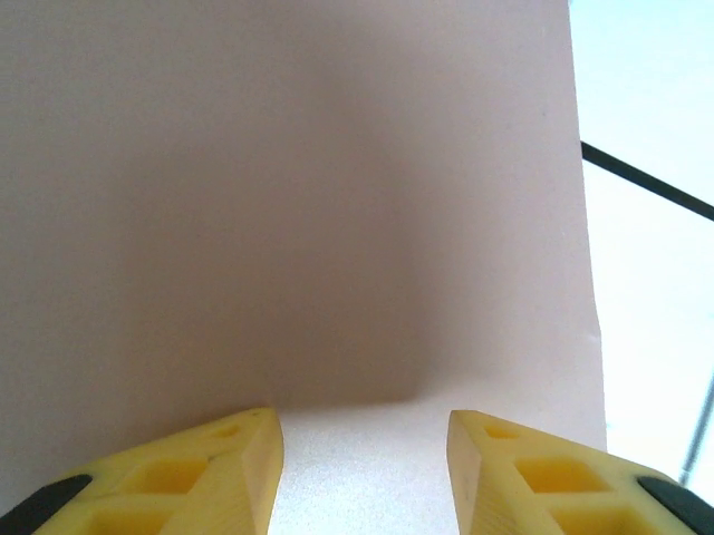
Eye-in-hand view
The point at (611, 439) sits 4.9 inches from the camera.
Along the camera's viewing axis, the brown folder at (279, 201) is 3.3 inches out.
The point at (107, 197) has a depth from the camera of 2.9 inches.
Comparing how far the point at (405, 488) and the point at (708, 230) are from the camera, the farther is the point at (708, 230).
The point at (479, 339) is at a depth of 4.0 inches.
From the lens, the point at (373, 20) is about 3.4 inches away.
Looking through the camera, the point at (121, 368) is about 3.1 inches away.
